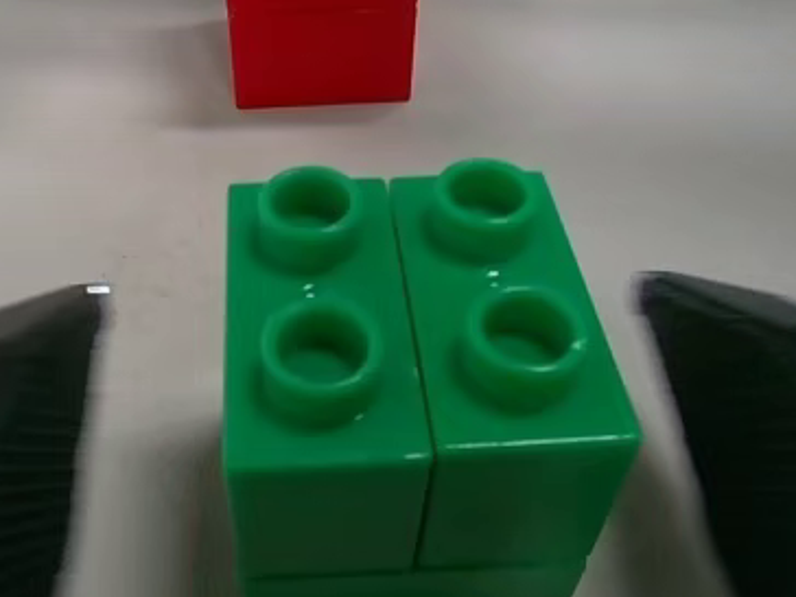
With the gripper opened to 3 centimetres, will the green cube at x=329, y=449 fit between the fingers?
yes
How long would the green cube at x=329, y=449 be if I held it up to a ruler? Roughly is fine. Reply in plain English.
It's about 4 centimetres long.
